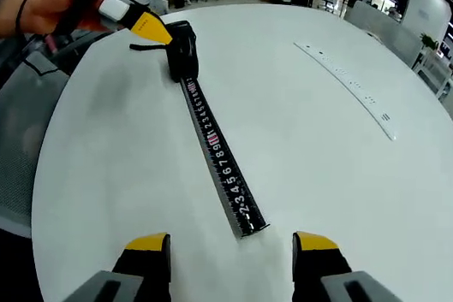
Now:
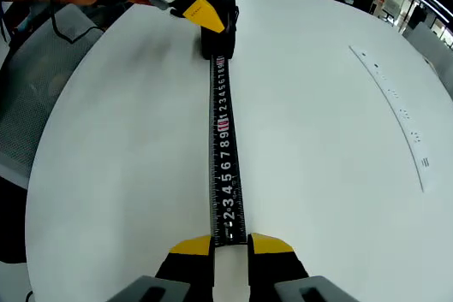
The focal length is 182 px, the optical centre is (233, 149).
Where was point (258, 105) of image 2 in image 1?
[231, 110]
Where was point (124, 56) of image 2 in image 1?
[98, 94]
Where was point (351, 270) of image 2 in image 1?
[353, 218]
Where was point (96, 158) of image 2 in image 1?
[100, 190]
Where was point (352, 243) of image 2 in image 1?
[343, 195]
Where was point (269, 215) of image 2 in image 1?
[267, 191]
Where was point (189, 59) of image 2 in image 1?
[161, 85]
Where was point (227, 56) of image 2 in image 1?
[194, 77]
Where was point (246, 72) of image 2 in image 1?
[213, 86]
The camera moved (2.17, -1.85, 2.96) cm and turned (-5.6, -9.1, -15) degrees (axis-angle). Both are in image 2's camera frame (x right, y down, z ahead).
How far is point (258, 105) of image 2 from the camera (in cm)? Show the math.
In image 1: (231, 110)
Lens distortion: small
With the camera's turn undone = (231, 110) rotated by (5.6, 9.1, 15) degrees = (273, 95)
Parallax in x = 273 - 258 = 15 px
Pixels from centre = 273 - 233 = 40 px
Depth = (focal length * move right - pixels from centre * move ahead) / parallax = (182 * 2.17 - 40 * 2.96) / 15 = (394.94 - 118.4) / 15 = 276.54 / 15 = 18.4 cm
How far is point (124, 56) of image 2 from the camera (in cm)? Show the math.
In image 1: (98, 94)
Lens distortion: too large to triangulate
Depth ≈ 24.3 cm
